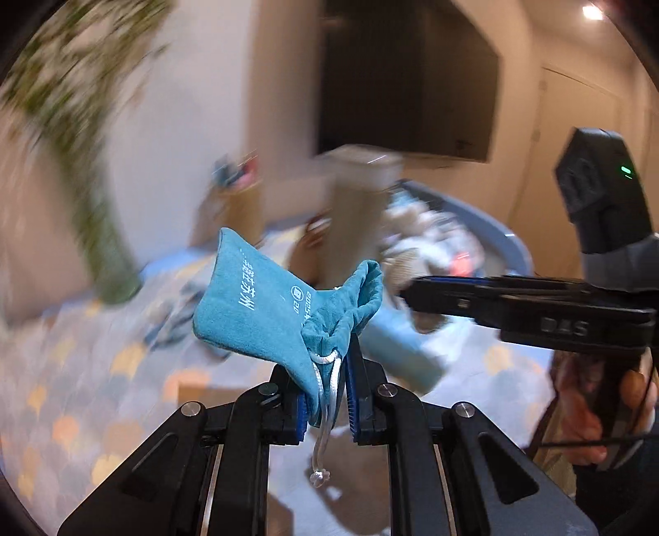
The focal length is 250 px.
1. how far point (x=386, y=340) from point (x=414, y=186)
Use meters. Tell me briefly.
A straight line from point (x=386, y=340) to point (x=414, y=186) would be 0.52 m long.
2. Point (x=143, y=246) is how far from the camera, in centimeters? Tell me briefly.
Relative to the camera, point (x=143, y=246) sits at a depth of 37 cm.
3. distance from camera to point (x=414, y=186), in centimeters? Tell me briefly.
From where the picture was taken, point (x=414, y=186) is about 63 cm away.
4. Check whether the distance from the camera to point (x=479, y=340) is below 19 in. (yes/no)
Yes
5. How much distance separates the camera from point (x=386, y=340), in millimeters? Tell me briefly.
Point (x=386, y=340) sits 253 mm from the camera.
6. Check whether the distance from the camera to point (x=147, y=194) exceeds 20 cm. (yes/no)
Yes
